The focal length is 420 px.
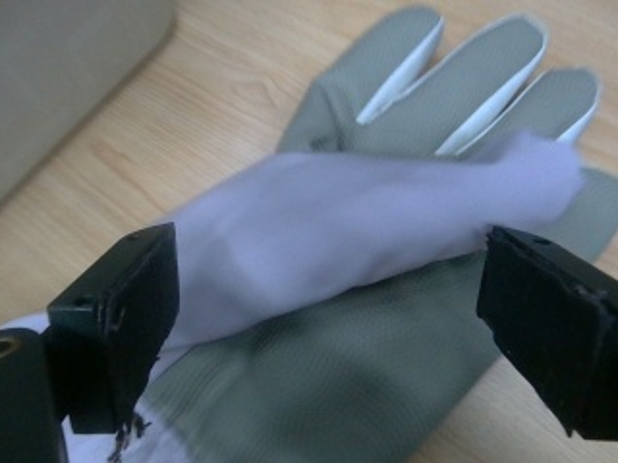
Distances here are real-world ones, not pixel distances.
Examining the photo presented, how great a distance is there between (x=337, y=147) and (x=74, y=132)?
109 millimetres

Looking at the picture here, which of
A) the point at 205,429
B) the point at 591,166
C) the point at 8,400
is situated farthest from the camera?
the point at 591,166

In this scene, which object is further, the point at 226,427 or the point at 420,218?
the point at 226,427

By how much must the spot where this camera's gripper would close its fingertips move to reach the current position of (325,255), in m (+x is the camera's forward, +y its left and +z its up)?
(0.000, -0.001, 0.000)

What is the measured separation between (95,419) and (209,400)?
52 millimetres

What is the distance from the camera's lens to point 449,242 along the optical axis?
9.9cm

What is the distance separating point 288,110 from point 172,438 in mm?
128

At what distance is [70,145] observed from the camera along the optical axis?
0.545 ft

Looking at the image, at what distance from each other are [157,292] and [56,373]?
23mm

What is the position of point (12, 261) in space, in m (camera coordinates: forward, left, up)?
(0.149, 0.110, -0.011)

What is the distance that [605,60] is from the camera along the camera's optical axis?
0.190 m

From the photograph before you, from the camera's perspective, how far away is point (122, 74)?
169mm

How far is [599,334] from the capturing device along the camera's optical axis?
65 mm

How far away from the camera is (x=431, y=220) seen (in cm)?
9.7

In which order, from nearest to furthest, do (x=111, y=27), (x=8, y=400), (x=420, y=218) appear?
(x=8, y=400)
(x=420, y=218)
(x=111, y=27)

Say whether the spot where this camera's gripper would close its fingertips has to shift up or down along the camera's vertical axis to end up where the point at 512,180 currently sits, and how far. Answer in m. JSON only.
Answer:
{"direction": "up", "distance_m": 0.018}

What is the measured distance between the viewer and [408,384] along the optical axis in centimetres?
12.7

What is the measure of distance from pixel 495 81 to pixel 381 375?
0.111 m

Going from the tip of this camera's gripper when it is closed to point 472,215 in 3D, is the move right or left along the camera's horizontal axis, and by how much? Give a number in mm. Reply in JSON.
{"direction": "right", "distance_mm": 34}

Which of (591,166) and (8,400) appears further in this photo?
(591,166)

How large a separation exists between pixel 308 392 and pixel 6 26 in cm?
13.8

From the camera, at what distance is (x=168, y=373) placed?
109 millimetres

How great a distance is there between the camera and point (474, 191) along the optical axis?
0.098 metres

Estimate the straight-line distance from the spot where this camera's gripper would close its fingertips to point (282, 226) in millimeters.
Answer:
13

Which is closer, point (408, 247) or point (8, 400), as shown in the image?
point (8, 400)

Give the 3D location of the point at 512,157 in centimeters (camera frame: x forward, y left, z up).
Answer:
(10.3, -4.9, 1.8)

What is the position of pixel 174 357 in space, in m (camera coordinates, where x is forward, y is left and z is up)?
(0.111, 0.036, -0.034)
